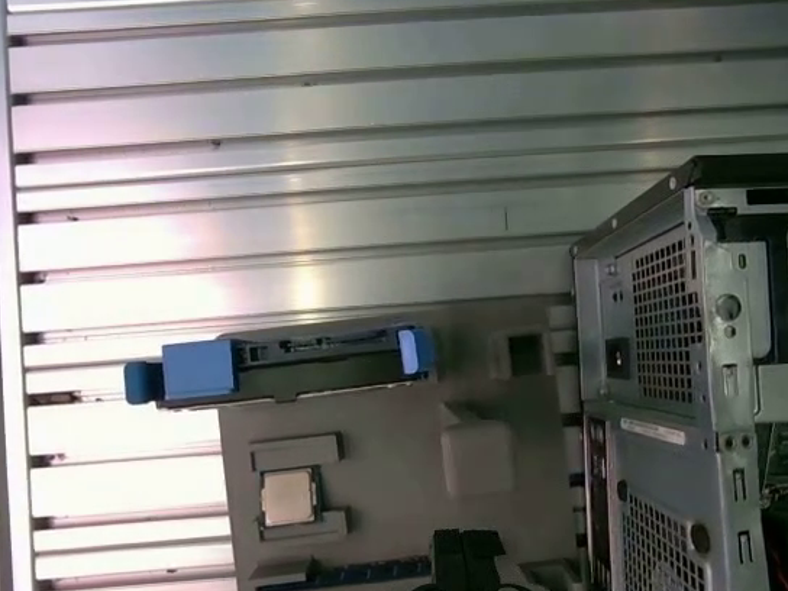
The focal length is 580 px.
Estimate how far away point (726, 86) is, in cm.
39.2
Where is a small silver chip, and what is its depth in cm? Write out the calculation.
Location: (288, 491)
Edges: (260, 500), (315, 495)
Span in the image = √((315 − 260)² + (500 − 495)²) = 55 px
Physical span ≈ 3.4 cm
Depth = focal length × physical span ÷ span in the image = 580 × 3.4 ÷ 55 = 35.9 cm
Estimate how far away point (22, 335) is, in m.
0.375
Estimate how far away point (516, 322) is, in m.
0.375
